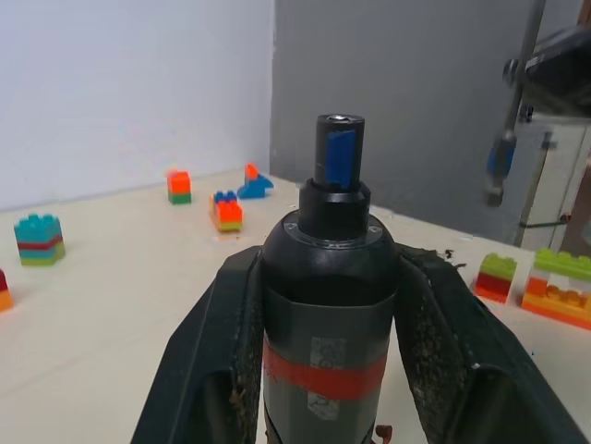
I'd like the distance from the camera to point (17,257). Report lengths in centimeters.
41.2 centimeters

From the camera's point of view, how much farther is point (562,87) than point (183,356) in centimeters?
6.4 centimeters

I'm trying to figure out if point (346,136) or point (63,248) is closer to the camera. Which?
point (346,136)

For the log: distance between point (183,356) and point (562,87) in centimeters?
14.6 centimeters

